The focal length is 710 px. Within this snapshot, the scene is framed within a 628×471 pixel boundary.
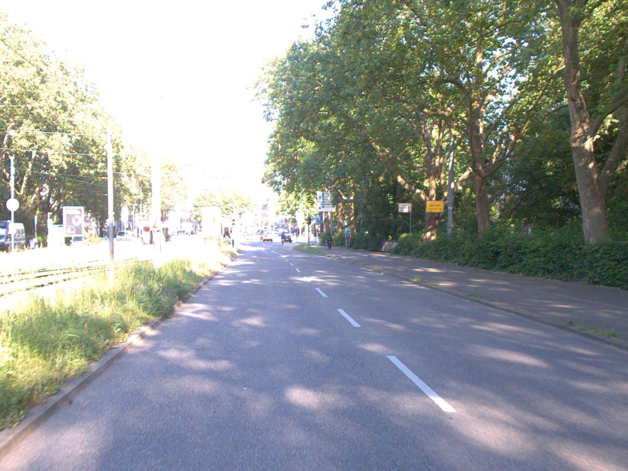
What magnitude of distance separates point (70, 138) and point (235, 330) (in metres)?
57.4

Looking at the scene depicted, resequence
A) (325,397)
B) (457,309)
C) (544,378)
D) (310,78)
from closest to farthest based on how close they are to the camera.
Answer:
(325,397) < (544,378) < (457,309) < (310,78)

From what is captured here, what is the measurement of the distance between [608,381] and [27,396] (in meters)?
6.00

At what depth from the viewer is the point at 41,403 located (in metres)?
5.90

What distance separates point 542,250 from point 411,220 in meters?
34.1

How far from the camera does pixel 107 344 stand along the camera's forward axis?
27.9 ft

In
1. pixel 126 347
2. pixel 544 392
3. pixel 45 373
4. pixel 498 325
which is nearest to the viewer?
pixel 45 373

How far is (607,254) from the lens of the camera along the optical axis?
20415 mm

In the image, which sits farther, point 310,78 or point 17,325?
point 310,78

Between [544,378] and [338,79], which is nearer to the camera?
[544,378]

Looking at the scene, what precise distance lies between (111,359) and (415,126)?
39153 millimetres

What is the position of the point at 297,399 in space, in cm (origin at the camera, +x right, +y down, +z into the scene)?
(-16, 147, 671)

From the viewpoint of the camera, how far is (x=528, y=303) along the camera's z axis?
1601 centimetres

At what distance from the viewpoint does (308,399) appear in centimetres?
669

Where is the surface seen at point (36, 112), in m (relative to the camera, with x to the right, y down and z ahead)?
(-25.52, -10.75, 64.38)

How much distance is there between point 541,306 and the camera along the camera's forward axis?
15.3m

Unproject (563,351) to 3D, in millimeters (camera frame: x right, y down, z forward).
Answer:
(3478, 1541, 10153)

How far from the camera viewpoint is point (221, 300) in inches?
647

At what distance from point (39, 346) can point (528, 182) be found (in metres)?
46.8

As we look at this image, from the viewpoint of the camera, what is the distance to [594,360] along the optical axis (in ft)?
30.5

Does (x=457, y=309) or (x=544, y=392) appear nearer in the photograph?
(x=544, y=392)

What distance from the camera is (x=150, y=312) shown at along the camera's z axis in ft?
40.1

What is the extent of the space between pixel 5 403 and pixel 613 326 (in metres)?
9.62
